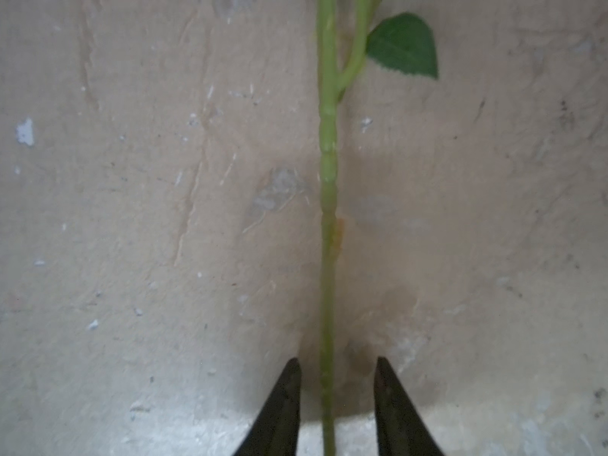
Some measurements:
Operator: how far sideways is the stem at <327, 415> from the tool tip
Robot: Left: 0.004 m
Operator: Need the vertical delta between the gripper's pointing axis and the stem at <327, 415> in tool coordinates.
Robot: Down: 0.018 m
